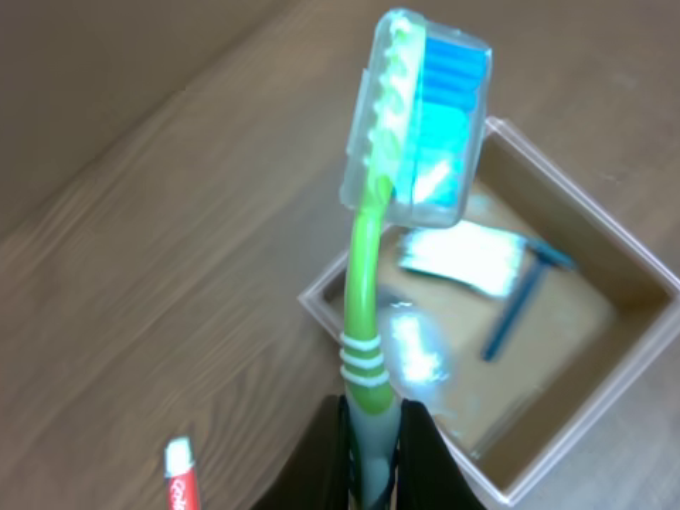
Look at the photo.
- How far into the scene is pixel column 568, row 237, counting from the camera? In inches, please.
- 14.2 inches
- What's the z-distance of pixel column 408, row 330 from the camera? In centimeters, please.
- 40.4 centimeters
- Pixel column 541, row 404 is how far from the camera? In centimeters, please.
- 36.3 centimeters
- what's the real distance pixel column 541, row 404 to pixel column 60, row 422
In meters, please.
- 0.417 meters
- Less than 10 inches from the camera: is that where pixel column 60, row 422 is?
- nope
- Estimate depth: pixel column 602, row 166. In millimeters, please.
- 414 millimeters
